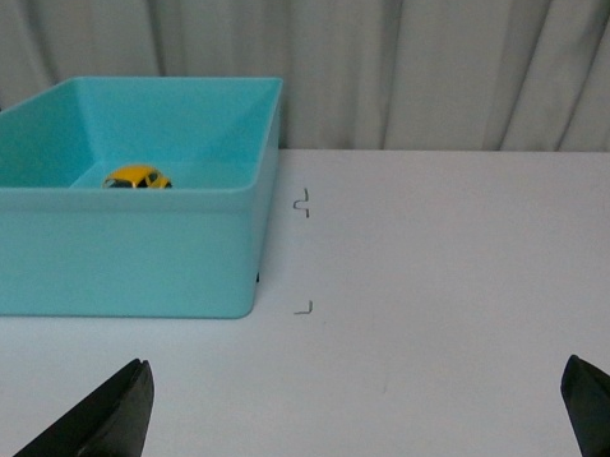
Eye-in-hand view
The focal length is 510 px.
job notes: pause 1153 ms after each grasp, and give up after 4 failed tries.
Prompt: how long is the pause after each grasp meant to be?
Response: 1153 ms

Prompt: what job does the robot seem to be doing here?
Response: probably picking up or dropping off an item

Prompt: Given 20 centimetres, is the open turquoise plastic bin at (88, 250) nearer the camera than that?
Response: No

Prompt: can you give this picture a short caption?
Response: a toy car in a turquoise bin

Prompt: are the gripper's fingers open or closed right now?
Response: open

